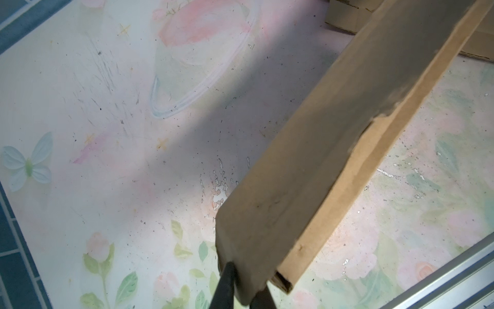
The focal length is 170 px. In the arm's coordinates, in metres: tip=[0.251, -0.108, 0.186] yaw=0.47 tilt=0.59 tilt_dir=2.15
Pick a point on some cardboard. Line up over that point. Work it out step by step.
Cardboard: at (349, 14)
Going straight down, the gripper lands at: (246, 218)
Gap right in the picture ~ 0.169 m
Gap up in the picture ~ 0.303 m
Picture right, in the arm's axes = (cos(yaw), sin(yaw)) = (cos(0.47), sin(0.47)) = (0.892, 0.453)
Picture up, in the arm's axes = (-sin(yaw), cos(yaw)) = (-0.453, 0.892)
Move = gap right * picture right + gap up * picture up = 0.169 * (0.892, 0.453) + 0.303 * (-0.453, 0.892) = (0.013, 0.347) m
Target = tip + move = (0.251, -0.108) + (0.013, 0.347) = (0.264, 0.239) m
Length of the move = sqrt(0.013**2 + 0.347**2) = 0.347 m
Lined up before moving (within 0.02 m)? 0.347 >= 0.02, so no
